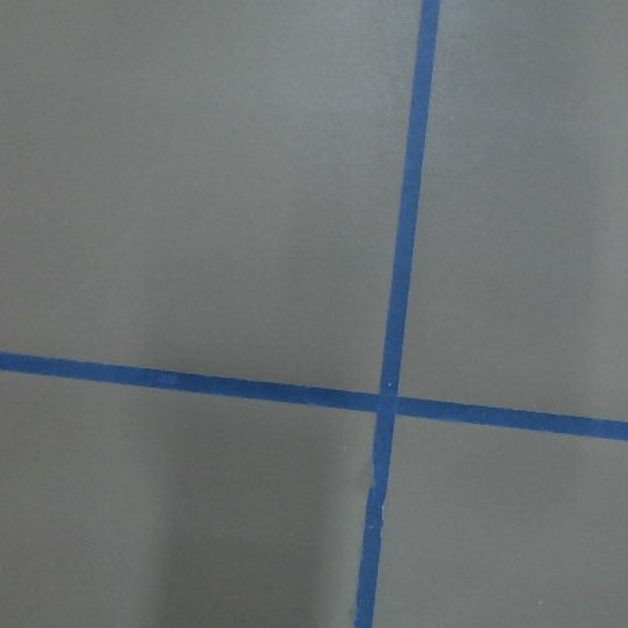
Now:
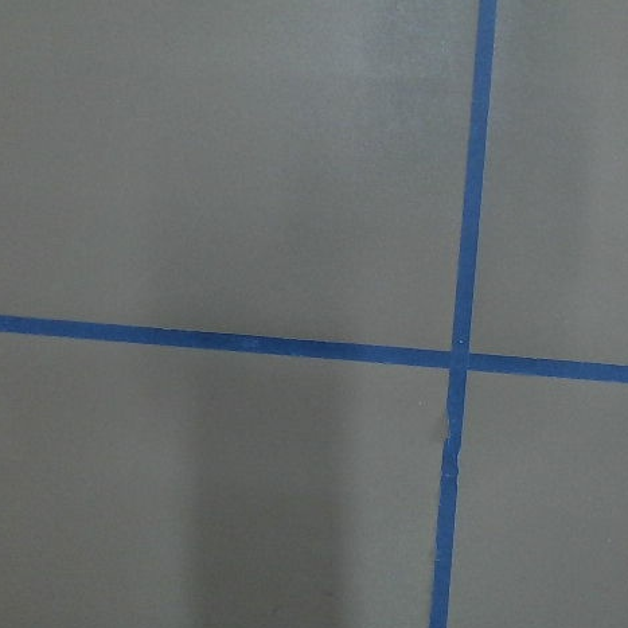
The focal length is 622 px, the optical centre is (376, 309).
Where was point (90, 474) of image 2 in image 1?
out of view
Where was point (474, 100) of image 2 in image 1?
[410, 135]
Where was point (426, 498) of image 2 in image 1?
[348, 550]
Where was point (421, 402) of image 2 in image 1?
[346, 448]
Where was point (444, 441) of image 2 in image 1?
[369, 490]
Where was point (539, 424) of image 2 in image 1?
[470, 474]
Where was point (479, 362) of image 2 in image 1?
[407, 406]
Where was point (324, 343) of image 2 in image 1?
[246, 382]
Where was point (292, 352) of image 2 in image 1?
[212, 391]
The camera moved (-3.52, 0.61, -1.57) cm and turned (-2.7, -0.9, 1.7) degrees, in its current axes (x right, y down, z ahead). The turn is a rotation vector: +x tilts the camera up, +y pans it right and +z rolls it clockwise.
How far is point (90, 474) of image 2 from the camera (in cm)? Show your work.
Match in image 1: out of view, so can't triangulate
Depth by eye ≈ 36.4 cm
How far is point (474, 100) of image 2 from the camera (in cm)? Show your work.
Match in image 1: (410, 135)
Lens distortion: small
Corrected for the turn = (410, 135) rotated by (2.7, 0.9, -1.7) degrees = (415, 102)
Shift in x = 415 - 474 = -59 px
Pixels from centre = 415 - 376 = 39 px
Depth = (focal length · move right - pixels from centre · move ahead) / shift = (622 · (-3.52) - 39 · (-1.57)) / (-59) = (-2189.44 - (-61.23)) / (-59) = -2128.21 / (-59) = 36.1 cm
